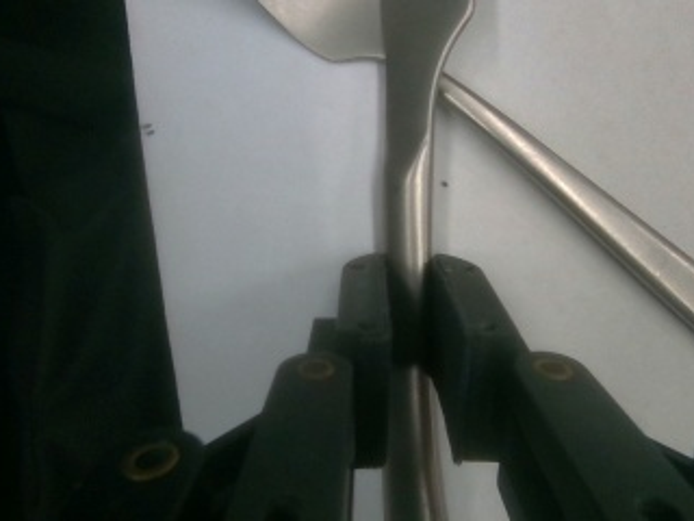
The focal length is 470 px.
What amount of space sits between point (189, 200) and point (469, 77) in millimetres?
72

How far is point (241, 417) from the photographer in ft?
0.374

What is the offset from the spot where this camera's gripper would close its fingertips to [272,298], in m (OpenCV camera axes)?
(-0.031, 0.002, 0.001)

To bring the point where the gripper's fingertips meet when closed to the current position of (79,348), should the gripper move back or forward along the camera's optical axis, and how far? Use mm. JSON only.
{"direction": "forward", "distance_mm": 39}

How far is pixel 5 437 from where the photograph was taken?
0.490 ft

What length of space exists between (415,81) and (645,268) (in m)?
0.069

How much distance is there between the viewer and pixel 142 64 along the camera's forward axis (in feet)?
0.364

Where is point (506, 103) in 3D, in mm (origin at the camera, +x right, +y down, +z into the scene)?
(37, -37, 109)

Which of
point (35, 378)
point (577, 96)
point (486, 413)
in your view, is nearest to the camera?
point (486, 413)

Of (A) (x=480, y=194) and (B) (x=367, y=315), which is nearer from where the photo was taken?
(B) (x=367, y=315)

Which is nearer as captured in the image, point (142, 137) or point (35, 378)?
point (142, 137)

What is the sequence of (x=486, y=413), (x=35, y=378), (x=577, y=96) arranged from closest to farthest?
(x=486, y=413) → (x=577, y=96) → (x=35, y=378)

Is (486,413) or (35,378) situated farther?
(35,378)

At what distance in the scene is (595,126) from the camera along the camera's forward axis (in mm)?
108

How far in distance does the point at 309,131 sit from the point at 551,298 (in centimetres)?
6.9

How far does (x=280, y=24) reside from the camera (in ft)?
0.360

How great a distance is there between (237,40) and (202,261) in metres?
0.052

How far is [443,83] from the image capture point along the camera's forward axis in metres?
0.109

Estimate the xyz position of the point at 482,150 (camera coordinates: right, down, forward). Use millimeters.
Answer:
(32, -26, 109)

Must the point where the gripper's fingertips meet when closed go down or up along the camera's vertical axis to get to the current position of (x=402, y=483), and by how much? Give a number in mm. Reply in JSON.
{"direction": "down", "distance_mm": 38}

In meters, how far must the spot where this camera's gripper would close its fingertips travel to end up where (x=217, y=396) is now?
0.051

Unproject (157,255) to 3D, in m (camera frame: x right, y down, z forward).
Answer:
(-0.045, -0.001, 0.113)

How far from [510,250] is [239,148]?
6.8 cm

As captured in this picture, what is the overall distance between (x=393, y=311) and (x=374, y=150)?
4.0 centimetres

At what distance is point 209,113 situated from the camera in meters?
0.111

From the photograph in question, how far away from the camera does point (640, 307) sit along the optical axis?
4.28 inches

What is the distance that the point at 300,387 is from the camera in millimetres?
61
